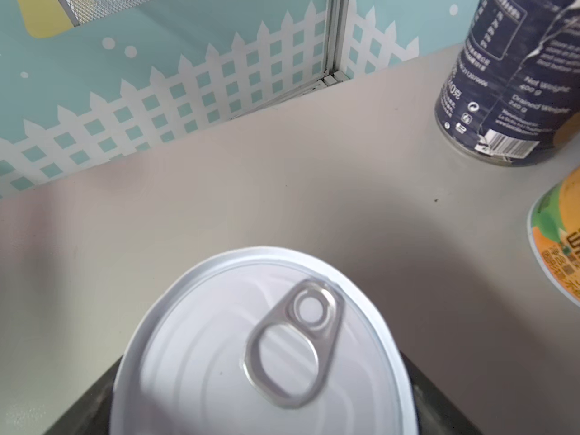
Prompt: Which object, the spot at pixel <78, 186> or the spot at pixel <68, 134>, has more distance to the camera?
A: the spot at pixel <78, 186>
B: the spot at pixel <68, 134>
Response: B

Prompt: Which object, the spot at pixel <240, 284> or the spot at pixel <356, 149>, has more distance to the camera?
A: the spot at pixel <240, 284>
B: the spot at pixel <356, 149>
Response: B

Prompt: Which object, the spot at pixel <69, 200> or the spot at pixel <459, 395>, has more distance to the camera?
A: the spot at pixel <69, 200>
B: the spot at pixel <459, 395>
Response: A

